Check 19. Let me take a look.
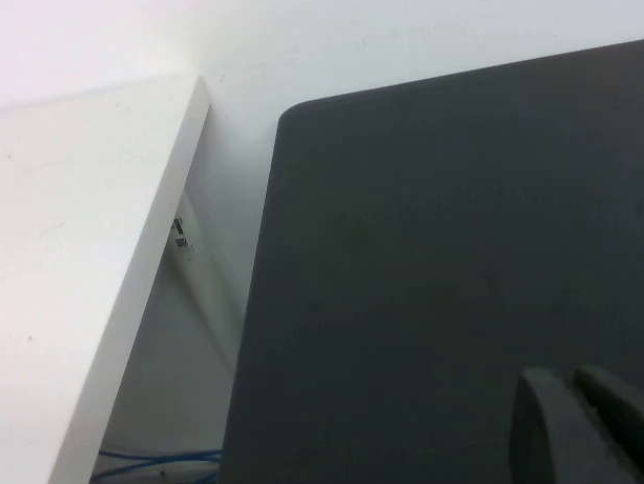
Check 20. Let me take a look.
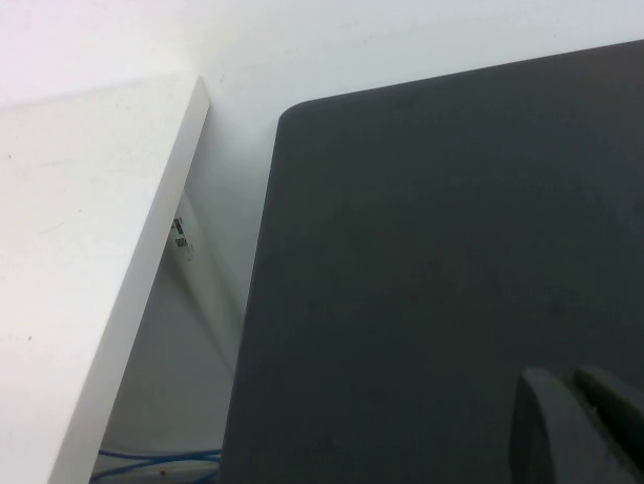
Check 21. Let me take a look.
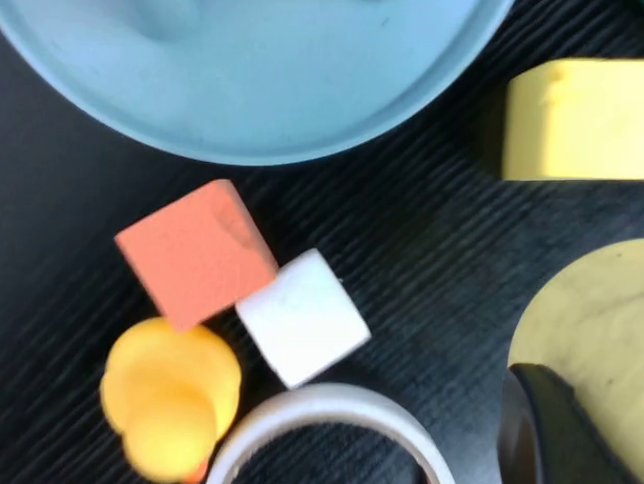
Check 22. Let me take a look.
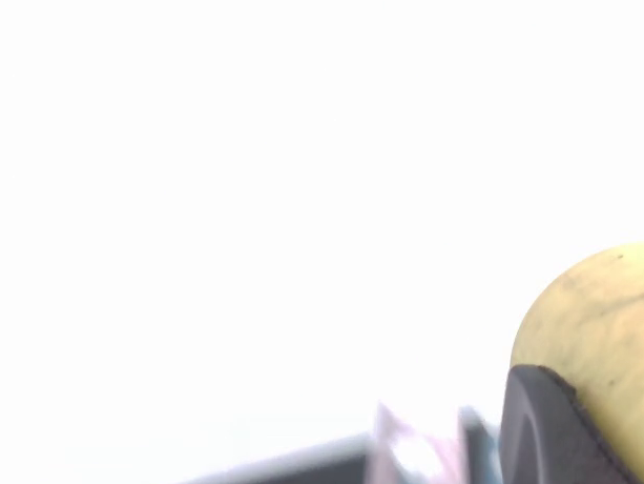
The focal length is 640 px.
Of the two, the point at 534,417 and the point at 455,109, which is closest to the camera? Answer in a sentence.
When the point at 534,417 and the point at 455,109 are compared by distance to the camera, the closer is the point at 534,417.
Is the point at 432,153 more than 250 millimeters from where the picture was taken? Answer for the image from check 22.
yes
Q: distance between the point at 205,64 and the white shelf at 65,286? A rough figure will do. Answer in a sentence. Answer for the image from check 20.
The segment joining the point at 205,64 and the white shelf at 65,286 has a length of 291 millimeters.
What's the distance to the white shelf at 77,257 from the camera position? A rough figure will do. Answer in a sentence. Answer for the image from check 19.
The distance from the camera to the white shelf at 77,257 is 503 millimeters.
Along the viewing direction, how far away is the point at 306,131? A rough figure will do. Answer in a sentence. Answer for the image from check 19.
From the look of it, the point at 306,131 is 607 millimeters from the camera.
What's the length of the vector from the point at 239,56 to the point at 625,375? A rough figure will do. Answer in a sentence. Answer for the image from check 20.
The distance from the point at 239,56 to the point at 625,375 is 470 millimeters.
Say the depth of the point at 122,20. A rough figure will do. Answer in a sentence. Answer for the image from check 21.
Looking through the camera, the point at 122,20 is about 225 millimeters away.
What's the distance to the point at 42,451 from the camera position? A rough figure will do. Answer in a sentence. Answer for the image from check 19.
The range from the camera to the point at 42,451 is 362 millimeters.
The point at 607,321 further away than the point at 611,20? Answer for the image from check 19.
no
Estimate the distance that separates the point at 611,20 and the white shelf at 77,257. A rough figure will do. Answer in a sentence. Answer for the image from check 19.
The distance separating the point at 611,20 and the white shelf at 77,257 is roughly 505 millimeters.
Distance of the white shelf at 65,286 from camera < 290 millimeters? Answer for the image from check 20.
no
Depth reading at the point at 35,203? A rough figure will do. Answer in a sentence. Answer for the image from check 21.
The distance between the camera and the point at 35,203 comes out to 226 millimeters.
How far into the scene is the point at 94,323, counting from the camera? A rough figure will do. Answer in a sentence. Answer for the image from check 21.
The point at 94,323 lies at roughly 229 millimeters from the camera.
